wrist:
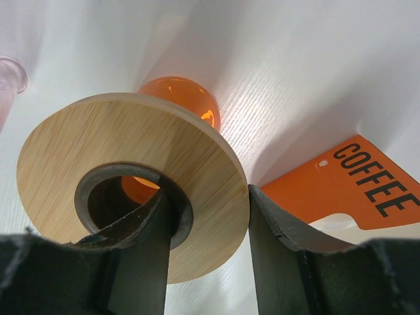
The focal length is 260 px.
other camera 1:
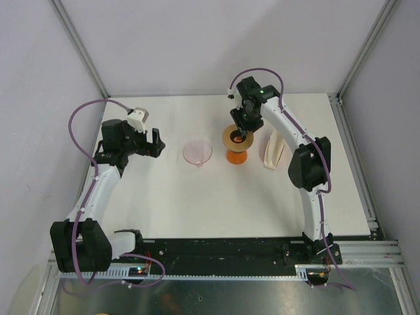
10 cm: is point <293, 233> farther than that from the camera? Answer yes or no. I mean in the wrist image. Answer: No.
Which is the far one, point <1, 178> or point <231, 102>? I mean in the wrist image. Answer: point <1, 178>
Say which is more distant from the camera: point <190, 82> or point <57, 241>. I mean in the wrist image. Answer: point <190, 82>
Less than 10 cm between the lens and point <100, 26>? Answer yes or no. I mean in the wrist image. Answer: No.
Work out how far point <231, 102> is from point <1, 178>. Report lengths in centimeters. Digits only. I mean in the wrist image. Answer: 27.6
